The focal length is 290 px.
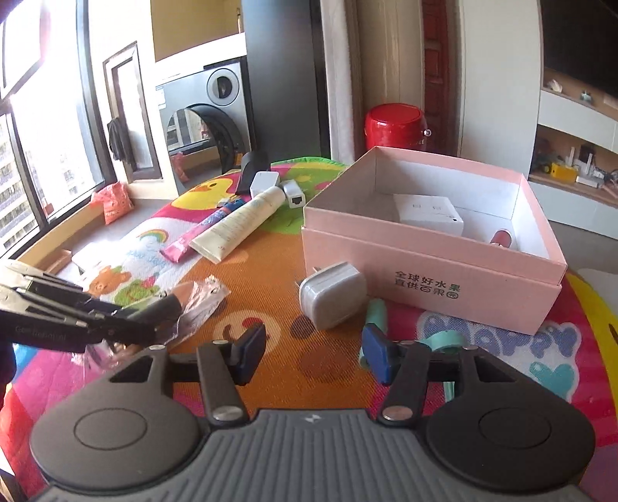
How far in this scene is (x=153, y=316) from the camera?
0.192 m

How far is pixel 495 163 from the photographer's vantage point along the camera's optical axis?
1264mm

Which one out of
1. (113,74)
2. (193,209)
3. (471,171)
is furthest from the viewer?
(113,74)

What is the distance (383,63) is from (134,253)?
4.304 feet

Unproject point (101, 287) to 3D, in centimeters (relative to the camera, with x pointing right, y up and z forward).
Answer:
(-22.6, -2.8, 24.8)

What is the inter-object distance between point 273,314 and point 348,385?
82mm

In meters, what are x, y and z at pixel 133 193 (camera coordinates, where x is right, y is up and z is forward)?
(-1.329, 0.501, 1.804)

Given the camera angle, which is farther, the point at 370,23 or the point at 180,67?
the point at 180,67

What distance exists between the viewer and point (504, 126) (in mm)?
1131

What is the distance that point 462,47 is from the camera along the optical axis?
38.86 inches

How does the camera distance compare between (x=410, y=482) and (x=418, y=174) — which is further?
(x=418, y=174)

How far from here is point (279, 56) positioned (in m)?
0.960

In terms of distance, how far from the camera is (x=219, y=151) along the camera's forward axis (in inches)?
45.43

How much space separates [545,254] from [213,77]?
1388mm

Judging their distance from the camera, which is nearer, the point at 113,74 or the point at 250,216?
the point at 250,216

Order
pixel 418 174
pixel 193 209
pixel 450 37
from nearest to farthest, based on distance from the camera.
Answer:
pixel 418 174 → pixel 193 209 → pixel 450 37

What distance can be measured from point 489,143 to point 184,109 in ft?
5.140

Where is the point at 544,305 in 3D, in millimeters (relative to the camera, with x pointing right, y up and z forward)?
(163, -31, 152)

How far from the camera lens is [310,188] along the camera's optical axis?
404mm

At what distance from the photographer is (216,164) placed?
4.229ft

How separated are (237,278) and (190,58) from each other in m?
1.427

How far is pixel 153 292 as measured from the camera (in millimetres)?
245

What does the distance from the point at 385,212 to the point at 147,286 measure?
0.904 feet
